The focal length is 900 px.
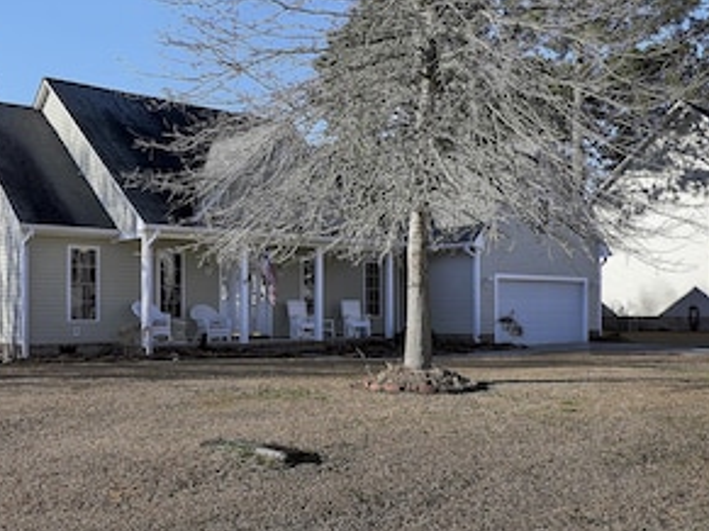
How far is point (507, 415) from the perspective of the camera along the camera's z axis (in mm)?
10499

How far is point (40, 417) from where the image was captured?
33.1 ft

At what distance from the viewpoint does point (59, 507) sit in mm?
6770

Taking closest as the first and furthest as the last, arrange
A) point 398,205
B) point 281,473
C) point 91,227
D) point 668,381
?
point 281,473 → point 398,205 → point 668,381 → point 91,227

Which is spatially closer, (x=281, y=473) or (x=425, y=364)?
(x=281, y=473)

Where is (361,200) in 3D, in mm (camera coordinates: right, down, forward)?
(98, -856, 12151)

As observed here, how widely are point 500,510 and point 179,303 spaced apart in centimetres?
1490

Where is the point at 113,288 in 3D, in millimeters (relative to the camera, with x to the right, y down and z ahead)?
(-5396, 529, 20194)

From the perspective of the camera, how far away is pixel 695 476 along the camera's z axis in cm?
856

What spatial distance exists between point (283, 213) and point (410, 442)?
15.4 ft

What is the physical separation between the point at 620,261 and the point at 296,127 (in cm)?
2746

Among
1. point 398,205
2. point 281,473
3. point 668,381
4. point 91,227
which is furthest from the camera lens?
point 91,227

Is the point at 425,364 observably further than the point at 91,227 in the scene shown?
No

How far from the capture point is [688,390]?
12.6 meters

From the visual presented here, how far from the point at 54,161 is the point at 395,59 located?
11.8m

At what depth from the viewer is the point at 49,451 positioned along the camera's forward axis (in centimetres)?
842

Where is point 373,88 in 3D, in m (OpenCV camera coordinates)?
(0.25, -2.26, 11.73)

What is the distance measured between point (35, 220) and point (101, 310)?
8.35ft

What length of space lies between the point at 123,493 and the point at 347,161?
6076 mm

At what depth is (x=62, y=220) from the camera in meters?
19.0

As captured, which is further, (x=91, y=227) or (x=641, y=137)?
(x=91, y=227)

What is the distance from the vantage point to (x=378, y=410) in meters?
10.5

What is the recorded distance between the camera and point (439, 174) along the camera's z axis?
37.1 ft
